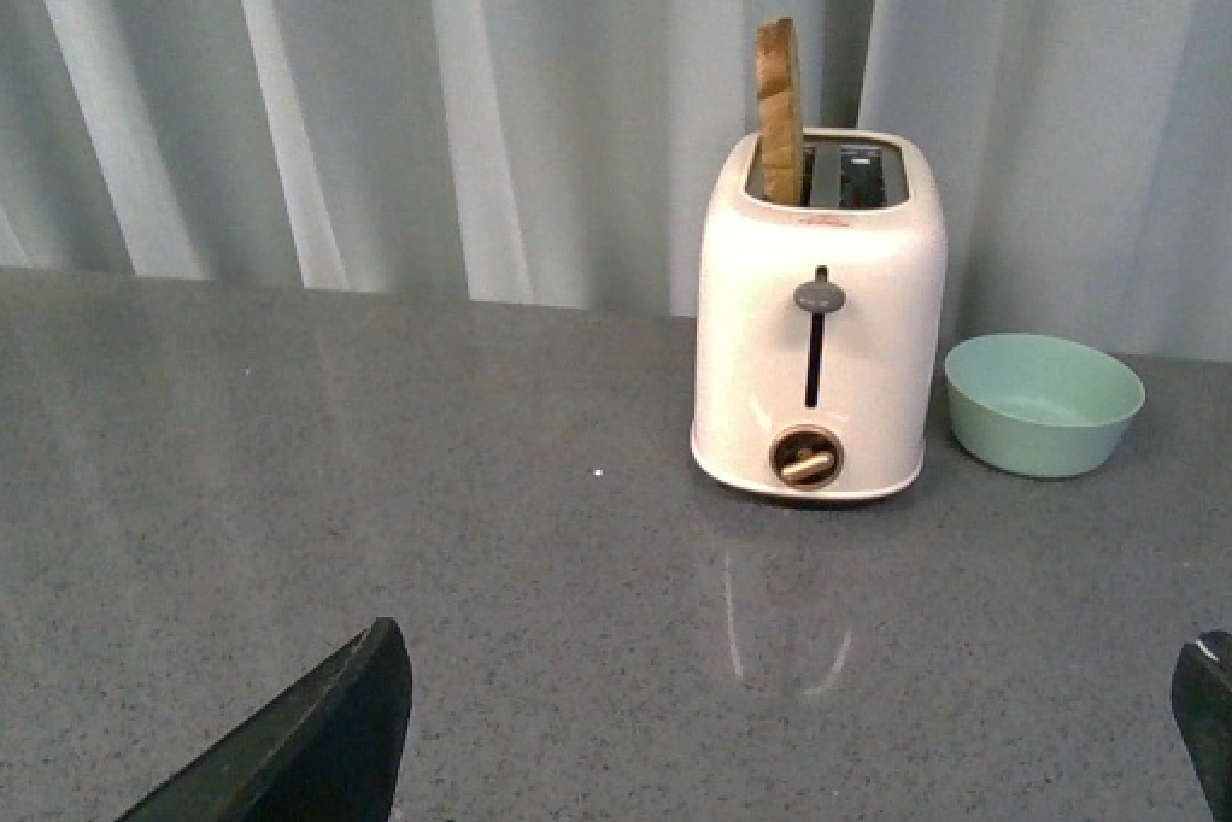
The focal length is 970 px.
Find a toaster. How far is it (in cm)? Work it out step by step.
Location: (820, 292)
Opposite edges: (697, 304), (935, 323)
Apparent span = √((935 - 697)² + (323 - 304)²) = 239 px
True span ≈ 12.1 cm
Distance = focal length × true span / apparent span = 970 × 12.1 / 239 = 49.1 cm
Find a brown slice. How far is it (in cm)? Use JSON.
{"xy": [782, 148], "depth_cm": 51.1}
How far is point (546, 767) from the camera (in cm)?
38.8
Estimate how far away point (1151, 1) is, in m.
0.596
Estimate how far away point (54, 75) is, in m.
0.774
